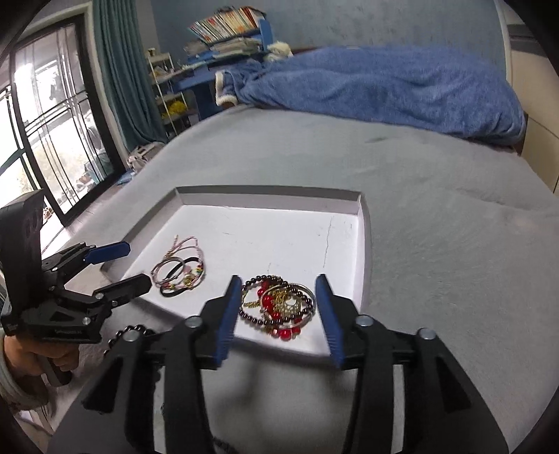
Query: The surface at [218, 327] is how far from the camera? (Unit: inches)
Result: 3.1 in.
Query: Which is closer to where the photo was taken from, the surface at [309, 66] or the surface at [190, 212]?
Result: The surface at [190, 212].
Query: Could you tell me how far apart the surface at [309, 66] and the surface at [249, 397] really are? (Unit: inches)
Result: 48.9 in.
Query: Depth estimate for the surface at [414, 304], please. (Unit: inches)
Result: 6.4 in.
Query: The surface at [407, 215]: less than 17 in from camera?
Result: Yes.
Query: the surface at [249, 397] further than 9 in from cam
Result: No.
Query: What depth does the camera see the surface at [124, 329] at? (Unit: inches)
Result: 7.1 in.
